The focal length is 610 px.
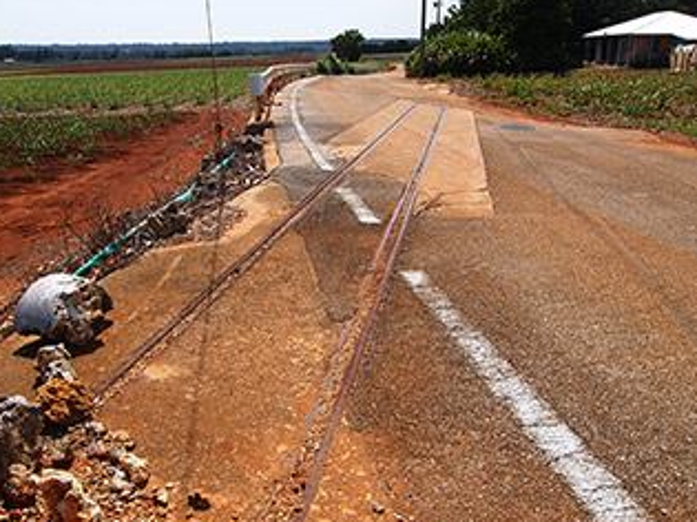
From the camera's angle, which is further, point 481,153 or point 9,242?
point 481,153

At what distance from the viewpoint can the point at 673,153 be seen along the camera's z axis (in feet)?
41.3

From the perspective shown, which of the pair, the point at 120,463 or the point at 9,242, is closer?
the point at 120,463

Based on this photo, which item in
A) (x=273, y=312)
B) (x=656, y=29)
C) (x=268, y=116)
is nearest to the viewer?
(x=273, y=312)

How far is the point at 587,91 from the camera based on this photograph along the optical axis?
22380 millimetres

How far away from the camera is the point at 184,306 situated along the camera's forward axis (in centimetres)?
538

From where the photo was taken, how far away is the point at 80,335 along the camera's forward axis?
4.71m

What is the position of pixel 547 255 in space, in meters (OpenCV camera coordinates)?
(2.07, -0.05, 6.43)

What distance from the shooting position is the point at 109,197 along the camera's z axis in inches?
495

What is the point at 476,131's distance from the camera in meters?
14.9

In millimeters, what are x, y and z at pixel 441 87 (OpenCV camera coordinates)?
(4448, -8348, 29709)

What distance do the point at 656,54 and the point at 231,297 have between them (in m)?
49.5

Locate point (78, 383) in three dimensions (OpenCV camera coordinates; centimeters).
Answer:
(-172, 78, 381)

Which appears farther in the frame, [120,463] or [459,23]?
[459,23]

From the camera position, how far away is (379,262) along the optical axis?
6.31 m

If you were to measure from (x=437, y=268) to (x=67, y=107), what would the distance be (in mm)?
32958

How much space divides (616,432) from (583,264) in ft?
9.31

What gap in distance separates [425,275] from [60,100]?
3610 centimetres

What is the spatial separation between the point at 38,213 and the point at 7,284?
4.40 metres

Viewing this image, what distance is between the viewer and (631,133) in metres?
15.3

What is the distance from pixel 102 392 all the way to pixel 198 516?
1453 mm

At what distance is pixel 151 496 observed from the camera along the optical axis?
312 cm

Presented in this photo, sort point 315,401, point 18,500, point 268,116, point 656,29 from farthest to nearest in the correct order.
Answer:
1. point 656,29
2. point 268,116
3. point 315,401
4. point 18,500
